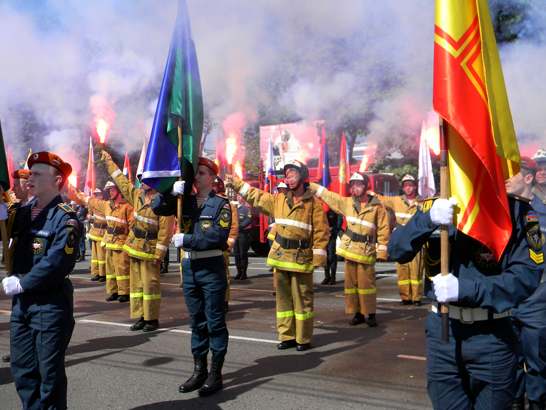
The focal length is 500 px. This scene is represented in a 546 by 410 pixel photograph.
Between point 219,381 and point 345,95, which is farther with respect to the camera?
point 345,95

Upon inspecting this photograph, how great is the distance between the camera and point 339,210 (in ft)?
24.4

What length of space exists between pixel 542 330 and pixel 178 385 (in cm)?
303

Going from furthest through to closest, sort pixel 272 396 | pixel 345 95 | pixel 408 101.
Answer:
pixel 345 95 → pixel 408 101 → pixel 272 396

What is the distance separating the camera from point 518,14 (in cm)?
1695

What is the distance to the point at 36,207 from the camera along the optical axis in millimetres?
3461

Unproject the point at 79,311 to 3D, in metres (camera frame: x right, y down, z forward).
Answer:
(-3.07, 1.69, 7.93)

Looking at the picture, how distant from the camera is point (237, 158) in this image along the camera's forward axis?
10727 millimetres

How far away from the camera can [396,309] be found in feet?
26.4

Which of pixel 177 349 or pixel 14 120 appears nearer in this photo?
pixel 177 349

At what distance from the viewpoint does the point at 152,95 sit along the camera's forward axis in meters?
12.0

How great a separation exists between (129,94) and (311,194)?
23.1 ft

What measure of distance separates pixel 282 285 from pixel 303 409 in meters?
2.02

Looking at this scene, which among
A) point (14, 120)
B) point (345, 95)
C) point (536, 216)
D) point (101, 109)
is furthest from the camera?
point (345, 95)

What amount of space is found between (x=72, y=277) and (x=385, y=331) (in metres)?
8.51

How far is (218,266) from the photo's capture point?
14.9 feet

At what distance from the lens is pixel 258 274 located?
12.7m

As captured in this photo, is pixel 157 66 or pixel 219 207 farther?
pixel 157 66

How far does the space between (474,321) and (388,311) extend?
565 centimetres

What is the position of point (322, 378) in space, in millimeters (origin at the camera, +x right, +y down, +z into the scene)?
(461, 1625, 4684)

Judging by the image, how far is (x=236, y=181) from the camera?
5.82 meters

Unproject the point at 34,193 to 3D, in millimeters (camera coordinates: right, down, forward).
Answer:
(-1648, -77, 3445)

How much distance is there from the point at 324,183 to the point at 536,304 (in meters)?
7.42
